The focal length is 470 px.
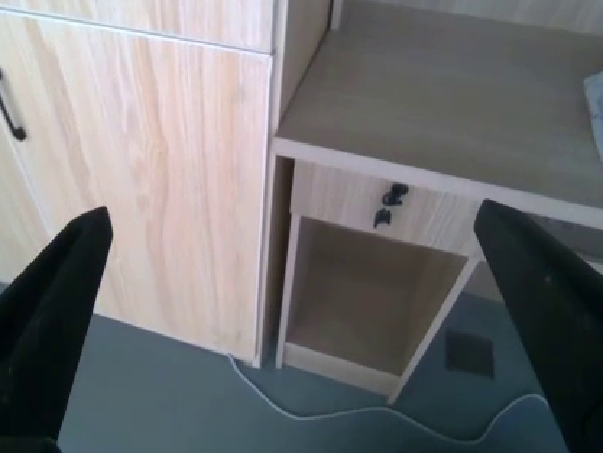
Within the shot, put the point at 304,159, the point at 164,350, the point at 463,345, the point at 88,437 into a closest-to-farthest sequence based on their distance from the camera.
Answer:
the point at 304,159
the point at 88,437
the point at 164,350
the point at 463,345

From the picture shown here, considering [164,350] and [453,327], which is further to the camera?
[453,327]

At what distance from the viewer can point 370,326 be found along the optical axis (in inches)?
42.55

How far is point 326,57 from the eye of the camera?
2.491 feet

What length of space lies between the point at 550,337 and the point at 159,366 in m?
1.079

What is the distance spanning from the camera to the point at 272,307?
37.55 inches

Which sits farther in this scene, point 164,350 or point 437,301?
point 164,350

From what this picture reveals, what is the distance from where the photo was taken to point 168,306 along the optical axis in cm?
96.0

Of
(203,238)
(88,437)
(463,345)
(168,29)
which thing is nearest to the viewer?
(168,29)

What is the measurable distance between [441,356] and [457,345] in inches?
2.14

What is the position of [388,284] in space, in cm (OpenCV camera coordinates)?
(20.2, 14.0, 115.5)

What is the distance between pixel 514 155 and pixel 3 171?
0.800 metres

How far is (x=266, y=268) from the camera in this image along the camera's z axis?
821 millimetres

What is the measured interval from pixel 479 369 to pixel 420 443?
0.237 metres

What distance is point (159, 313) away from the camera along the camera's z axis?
3.255ft

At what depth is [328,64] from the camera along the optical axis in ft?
2.453

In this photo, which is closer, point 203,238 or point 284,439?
point 203,238

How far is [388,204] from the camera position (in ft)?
2.099

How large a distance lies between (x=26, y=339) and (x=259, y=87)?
0.523m

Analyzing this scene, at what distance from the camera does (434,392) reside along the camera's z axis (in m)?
1.101

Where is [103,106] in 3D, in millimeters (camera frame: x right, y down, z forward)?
(-273, -165, 632)

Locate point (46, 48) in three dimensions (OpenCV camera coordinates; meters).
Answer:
(-0.329, -0.230, 0.585)

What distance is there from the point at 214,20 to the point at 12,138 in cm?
42.1
